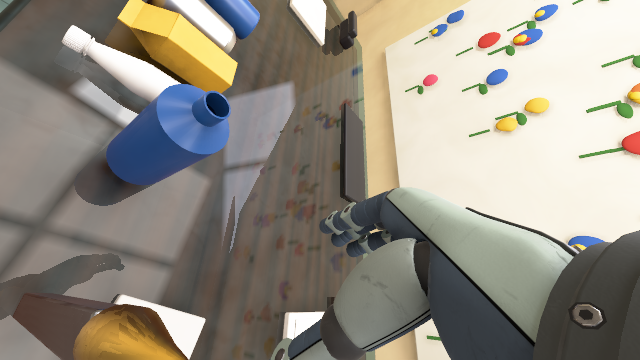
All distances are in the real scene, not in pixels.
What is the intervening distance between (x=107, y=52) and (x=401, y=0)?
9.793 ft

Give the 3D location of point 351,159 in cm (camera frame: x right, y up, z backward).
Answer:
(10.3, 6.7, -79.7)

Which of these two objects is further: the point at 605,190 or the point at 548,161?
the point at 548,161

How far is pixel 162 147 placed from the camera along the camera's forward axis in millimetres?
222

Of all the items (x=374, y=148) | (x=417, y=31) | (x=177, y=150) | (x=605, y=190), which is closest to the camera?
(x=177, y=150)

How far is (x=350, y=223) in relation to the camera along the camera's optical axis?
150 millimetres

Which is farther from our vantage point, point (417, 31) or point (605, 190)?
point (417, 31)

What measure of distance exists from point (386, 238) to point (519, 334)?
113 millimetres

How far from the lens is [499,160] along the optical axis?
1.368 meters

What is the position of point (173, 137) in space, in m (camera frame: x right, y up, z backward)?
(-0.127, 0.037, -0.210)

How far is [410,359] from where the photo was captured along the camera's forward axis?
1.312m

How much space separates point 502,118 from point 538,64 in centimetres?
37.8

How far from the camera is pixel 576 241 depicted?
3.463 feet

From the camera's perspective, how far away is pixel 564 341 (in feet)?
0.121

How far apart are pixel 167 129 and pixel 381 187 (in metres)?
1.715

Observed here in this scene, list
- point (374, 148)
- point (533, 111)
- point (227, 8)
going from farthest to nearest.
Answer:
point (374, 148) → point (533, 111) → point (227, 8)

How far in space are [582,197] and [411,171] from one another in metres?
0.808

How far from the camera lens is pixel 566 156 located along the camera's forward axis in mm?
1198

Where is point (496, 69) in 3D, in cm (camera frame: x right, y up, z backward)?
(114.3, 71.5, -157.4)

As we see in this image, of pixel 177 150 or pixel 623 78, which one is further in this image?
pixel 623 78

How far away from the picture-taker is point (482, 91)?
61.58 inches

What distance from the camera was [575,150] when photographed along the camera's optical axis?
1186 millimetres

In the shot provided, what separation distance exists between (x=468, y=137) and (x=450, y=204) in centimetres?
170.1
